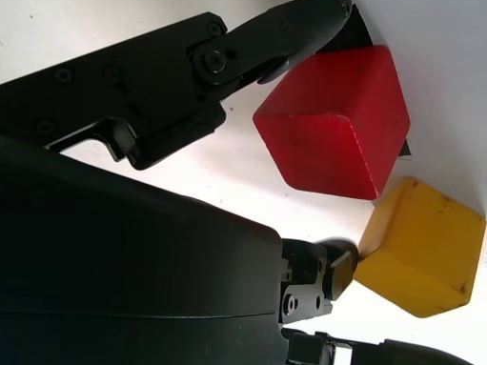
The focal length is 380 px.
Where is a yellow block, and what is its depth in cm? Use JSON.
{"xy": [421, 240], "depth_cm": 18.0}
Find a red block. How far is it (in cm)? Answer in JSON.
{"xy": [333, 124], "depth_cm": 13.6}
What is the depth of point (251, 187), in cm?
30.6
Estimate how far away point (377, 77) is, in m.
0.150
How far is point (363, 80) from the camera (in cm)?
14.5
